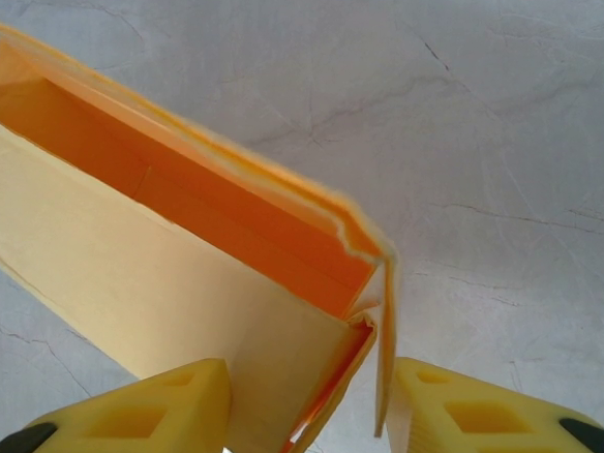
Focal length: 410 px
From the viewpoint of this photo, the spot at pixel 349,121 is 7.8in away.
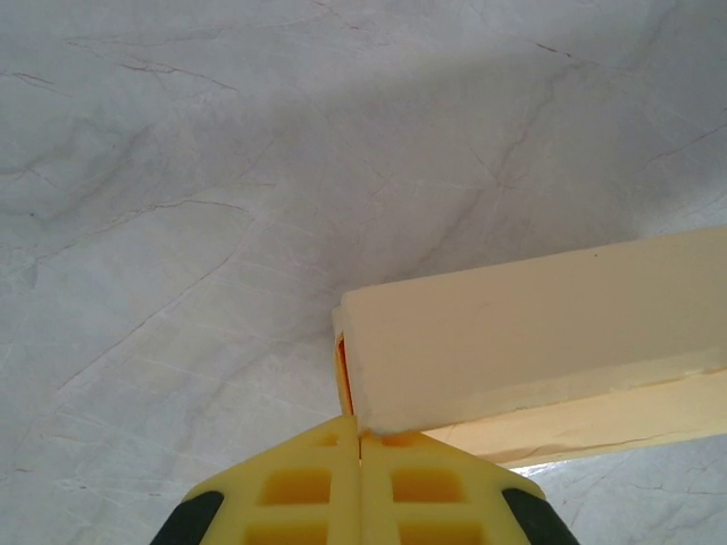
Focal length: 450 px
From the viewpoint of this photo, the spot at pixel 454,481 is 2.7in away.
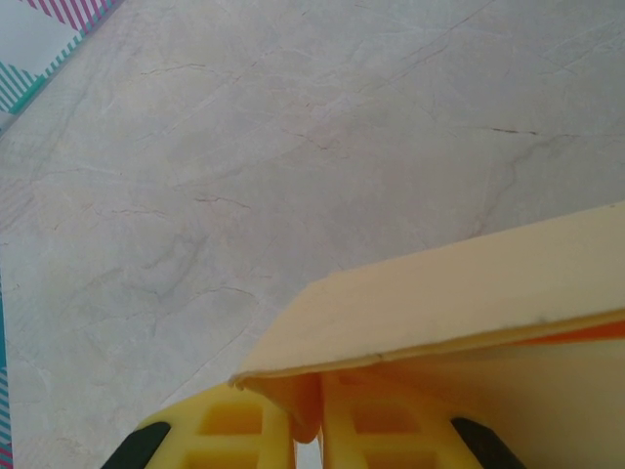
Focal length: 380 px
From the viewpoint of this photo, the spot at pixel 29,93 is 17.5in away.
